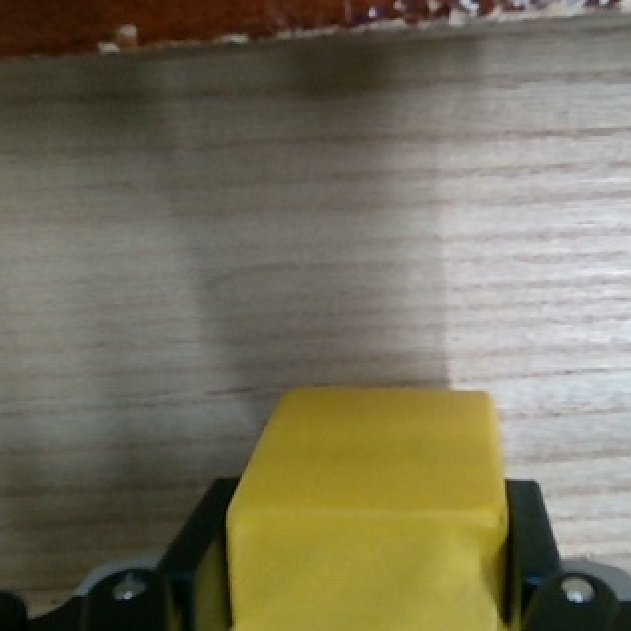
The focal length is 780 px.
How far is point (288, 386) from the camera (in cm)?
20.6
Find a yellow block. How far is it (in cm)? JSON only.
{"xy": [366, 550], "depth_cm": 13.1}
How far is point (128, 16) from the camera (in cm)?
10.7
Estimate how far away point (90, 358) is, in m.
0.204
